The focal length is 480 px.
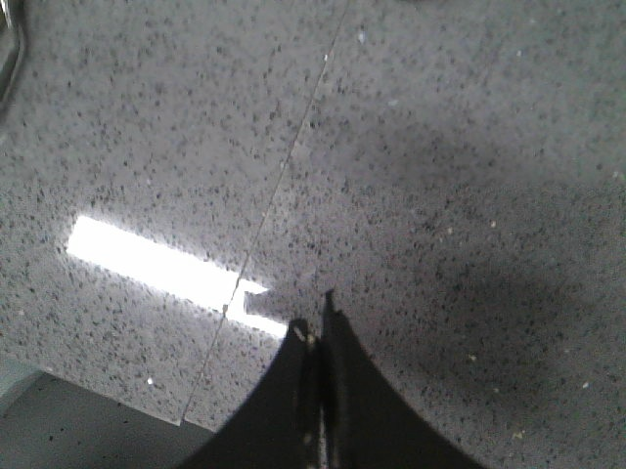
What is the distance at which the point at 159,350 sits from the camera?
0.831 ft

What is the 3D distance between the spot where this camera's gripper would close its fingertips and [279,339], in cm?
14.0

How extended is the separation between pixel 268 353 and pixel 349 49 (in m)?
0.166

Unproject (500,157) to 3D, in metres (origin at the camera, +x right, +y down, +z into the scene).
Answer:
(0.100, -0.034, 0.253)

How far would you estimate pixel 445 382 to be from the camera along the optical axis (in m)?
0.249

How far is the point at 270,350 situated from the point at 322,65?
153mm

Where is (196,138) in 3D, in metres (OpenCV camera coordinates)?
(-0.061, -0.046, 0.258)

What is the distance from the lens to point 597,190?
252 millimetres

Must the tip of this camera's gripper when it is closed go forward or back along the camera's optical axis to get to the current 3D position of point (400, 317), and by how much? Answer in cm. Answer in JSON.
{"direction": "forward", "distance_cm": 13.4}

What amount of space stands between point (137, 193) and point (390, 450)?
0.736ft

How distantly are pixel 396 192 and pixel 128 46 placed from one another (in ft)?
0.539

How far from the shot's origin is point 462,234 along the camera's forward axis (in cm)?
25.2

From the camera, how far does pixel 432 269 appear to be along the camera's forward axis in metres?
0.251

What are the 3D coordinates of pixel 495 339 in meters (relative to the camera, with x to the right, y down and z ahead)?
(0.095, 0.060, 0.249)

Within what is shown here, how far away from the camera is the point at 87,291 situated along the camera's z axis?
256 millimetres

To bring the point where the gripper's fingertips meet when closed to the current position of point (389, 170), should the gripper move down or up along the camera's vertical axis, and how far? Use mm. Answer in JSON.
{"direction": "up", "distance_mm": 60}

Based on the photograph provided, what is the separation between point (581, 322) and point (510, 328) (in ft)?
0.118

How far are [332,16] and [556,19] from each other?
4.66 inches

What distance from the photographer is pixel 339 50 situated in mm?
257

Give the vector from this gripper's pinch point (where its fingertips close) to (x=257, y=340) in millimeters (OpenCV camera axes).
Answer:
(-30, 29, 135)

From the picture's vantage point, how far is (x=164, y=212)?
257mm

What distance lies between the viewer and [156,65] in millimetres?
261
